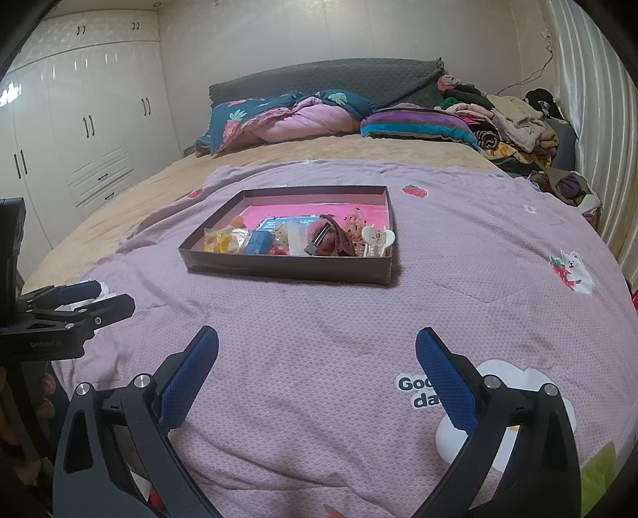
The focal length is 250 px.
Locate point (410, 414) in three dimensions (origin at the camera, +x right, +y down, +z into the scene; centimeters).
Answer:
(7.3, 11.8, 15.3)

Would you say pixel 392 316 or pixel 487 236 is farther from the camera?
pixel 487 236

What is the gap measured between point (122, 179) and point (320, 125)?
79.51 inches

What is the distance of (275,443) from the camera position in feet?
0.48

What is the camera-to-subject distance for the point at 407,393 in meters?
0.17

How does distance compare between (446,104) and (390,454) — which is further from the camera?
(446,104)

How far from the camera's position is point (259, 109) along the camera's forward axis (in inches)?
46.64

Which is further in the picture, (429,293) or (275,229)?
(275,229)

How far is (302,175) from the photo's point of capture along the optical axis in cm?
62.2

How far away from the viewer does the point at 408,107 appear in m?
1.05

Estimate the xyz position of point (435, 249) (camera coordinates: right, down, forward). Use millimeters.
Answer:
(165, -17, 312)

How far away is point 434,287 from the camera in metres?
0.26

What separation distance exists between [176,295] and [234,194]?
346 mm

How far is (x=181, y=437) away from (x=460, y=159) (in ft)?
3.37

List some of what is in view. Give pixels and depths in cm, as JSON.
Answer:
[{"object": "box", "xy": [287, 269], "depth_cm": 29.6}]

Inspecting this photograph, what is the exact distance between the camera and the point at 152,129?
198.3 cm

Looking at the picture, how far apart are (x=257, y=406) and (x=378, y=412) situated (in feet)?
0.32

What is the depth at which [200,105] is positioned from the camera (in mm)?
2077
